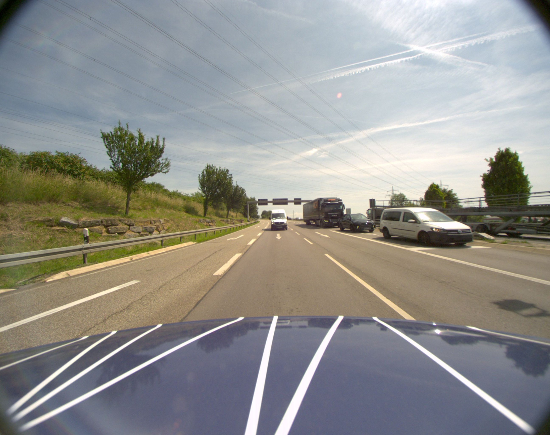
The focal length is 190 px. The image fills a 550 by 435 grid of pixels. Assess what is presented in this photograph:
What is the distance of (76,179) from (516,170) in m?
40.3

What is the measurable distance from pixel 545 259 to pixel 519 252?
940mm

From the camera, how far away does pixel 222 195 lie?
82.1 ft

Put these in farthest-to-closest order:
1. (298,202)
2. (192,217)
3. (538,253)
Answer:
(298,202)
(192,217)
(538,253)

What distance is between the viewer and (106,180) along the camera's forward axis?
50.1 feet

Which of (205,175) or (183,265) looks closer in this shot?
(183,265)

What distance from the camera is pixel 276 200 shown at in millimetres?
59673

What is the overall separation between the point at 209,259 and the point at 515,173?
32.8 metres

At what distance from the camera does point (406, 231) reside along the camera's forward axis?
9855 mm

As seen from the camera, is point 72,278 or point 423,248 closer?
point 72,278

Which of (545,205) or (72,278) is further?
(545,205)

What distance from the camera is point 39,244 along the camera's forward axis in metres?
7.75

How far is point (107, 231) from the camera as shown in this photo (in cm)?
1016

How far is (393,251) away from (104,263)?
37.8 feet

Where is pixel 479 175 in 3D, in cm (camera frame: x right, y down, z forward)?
(2496, -533, 2368)

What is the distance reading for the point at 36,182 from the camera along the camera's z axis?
9.99 metres

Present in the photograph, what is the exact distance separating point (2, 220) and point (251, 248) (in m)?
10.0

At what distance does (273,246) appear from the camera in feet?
36.6

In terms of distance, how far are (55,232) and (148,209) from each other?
7.07 meters

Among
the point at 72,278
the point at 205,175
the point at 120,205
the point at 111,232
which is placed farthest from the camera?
the point at 205,175

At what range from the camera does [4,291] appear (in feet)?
15.9

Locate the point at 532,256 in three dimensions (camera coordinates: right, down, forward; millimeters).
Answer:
(8679, 1258, 6547)

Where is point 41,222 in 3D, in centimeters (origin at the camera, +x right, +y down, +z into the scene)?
(-1011, 12, 831)
